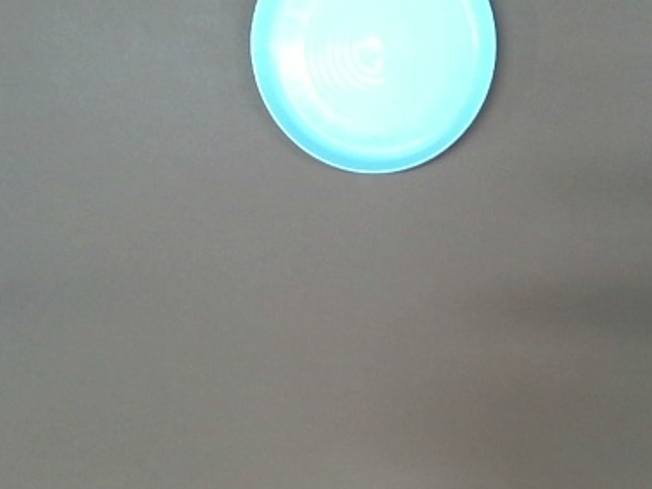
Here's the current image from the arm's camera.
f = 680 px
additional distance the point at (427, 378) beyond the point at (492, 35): 7.8 cm
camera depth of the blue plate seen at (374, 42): 53.1 cm
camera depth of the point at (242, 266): 59.1 cm
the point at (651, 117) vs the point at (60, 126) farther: the point at (60, 126)
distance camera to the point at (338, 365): 59.3 cm
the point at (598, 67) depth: 50.4 cm
